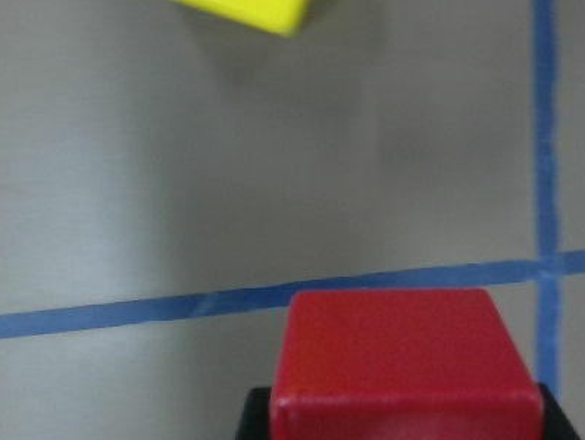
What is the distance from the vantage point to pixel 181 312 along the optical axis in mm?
284

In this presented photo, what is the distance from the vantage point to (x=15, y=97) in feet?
0.877

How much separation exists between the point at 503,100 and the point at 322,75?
72 millimetres

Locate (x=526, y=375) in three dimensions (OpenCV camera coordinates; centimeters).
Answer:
(4.7, 3.1, 13.5)

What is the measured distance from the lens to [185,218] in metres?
0.275

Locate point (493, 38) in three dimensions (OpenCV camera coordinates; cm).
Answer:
(7.7, -7.0, 25.5)

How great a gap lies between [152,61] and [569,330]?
0.201 metres

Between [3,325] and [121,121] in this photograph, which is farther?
[3,325]

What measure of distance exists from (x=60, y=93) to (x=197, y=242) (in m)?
0.077

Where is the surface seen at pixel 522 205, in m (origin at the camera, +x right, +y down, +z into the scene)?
(0.093, -0.006, 0.269)

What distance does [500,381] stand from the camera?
132 millimetres

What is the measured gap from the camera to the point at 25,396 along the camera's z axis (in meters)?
0.294

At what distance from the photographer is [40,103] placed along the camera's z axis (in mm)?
267

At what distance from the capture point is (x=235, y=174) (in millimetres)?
271

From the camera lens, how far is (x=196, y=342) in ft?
0.940

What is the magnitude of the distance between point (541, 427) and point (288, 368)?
51mm

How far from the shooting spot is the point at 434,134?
0.264 metres

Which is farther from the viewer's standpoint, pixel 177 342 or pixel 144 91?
pixel 177 342

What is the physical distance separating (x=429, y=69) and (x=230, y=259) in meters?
0.109

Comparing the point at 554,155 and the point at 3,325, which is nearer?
the point at 554,155

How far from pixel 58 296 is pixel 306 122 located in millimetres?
122
